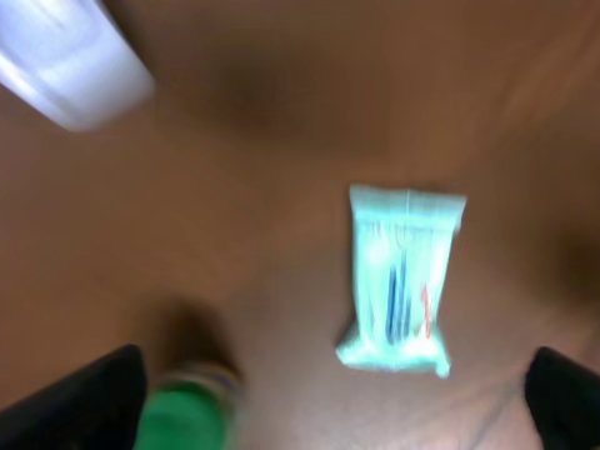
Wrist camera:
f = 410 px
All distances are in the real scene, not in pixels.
[request] Work out how far point (118, 63) is from point (341, 400). Round it. Tell me briefly.
[reply] The estimated distance from point (341, 400) to point (118, 63) is 31 cm.
[request] Distance, point (96, 296) to point (39, 221)? Round it. Tell me briefly.
[reply] Point (96, 296) and point (39, 221) are 7 cm apart.
[request] Please report the distance between the lens and point (118, 63). Round it. Tell me briefly.
[reply] Judging by eye, point (118, 63) is 33 cm from the camera.
[request] If I'm looking through this camera, how far away is point (584, 39)? Round it. Tell me briefly.
[reply] The photo places point (584, 39) at a depth of 32 cm.
[request] Give the depth of point (540, 99) relative to the camera. Round it. Use a full sentence.
[reply] The estimated depth of point (540, 99) from the camera is 32 cm.
